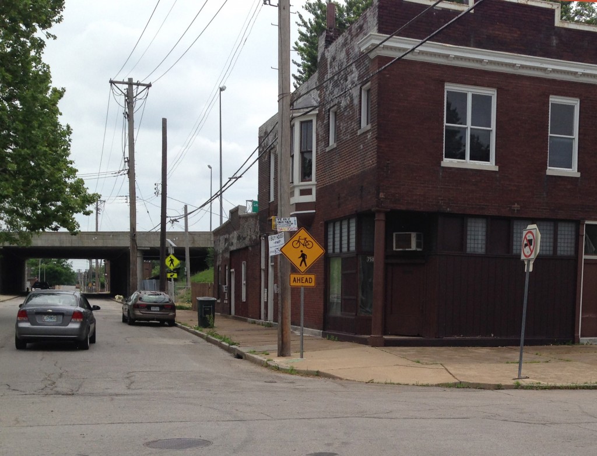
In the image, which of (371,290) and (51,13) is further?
(51,13)

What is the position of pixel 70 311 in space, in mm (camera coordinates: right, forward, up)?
(-5568, 16547, -2034)

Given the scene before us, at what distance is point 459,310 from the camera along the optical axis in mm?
17547

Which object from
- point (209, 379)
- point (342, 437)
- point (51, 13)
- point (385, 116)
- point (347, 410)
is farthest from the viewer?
point (51, 13)

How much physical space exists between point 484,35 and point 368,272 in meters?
6.95

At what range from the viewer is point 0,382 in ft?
37.4

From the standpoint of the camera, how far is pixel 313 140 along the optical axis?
21266mm

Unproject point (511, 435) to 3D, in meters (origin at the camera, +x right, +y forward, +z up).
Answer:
(2.45, 7.79, -2.38)

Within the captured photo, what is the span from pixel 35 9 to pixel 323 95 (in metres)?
10.9

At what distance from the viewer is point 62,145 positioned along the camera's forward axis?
29.3m

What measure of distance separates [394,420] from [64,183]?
76.4ft

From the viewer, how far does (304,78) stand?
1646 inches

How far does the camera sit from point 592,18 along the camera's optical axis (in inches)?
1367

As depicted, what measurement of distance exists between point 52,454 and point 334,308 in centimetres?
1339

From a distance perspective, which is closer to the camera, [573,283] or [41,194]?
[573,283]

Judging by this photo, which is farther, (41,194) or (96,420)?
(41,194)

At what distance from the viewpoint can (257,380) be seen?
12.7 m

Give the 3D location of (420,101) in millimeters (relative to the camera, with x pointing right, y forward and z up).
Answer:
(3120, 17328, 3247)

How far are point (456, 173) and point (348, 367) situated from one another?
636 cm

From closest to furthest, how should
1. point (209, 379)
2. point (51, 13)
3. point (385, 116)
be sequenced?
point (209, 379), point (385, 116), point (51, 13)

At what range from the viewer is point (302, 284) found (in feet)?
49.4

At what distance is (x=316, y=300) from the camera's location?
20719mm

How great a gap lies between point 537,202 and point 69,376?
41.2 feet
